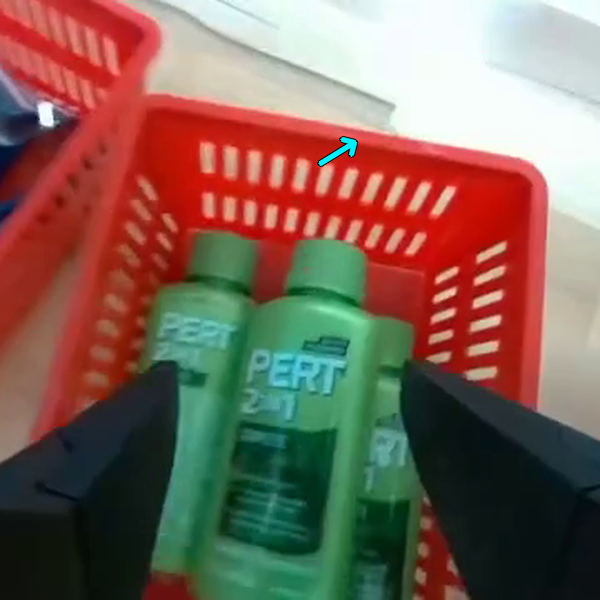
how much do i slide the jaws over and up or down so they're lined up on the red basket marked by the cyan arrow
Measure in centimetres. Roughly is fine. 2 cm to the right / 4 cm up
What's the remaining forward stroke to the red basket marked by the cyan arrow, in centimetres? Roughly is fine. Around 6 cm
